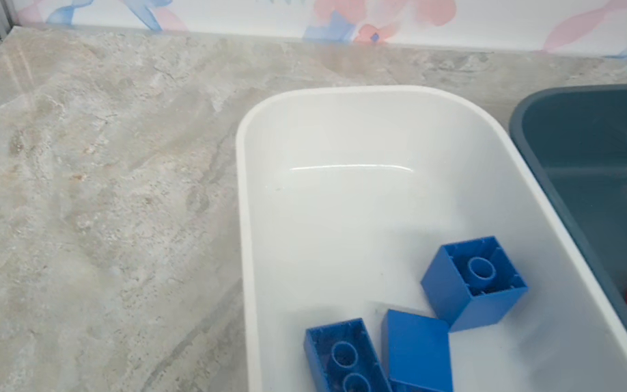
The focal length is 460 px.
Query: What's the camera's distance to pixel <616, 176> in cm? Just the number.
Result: 39.2
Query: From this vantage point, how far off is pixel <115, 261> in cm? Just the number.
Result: 29.4
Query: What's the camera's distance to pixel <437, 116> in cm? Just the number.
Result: 33.9
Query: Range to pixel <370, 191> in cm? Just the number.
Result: 35.4
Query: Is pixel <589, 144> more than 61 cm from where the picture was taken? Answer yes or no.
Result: no
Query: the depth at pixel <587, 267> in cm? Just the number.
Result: 25.9
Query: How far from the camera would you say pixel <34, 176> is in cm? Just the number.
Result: 32.6
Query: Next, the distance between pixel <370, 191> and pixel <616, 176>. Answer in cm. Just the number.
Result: 17.5
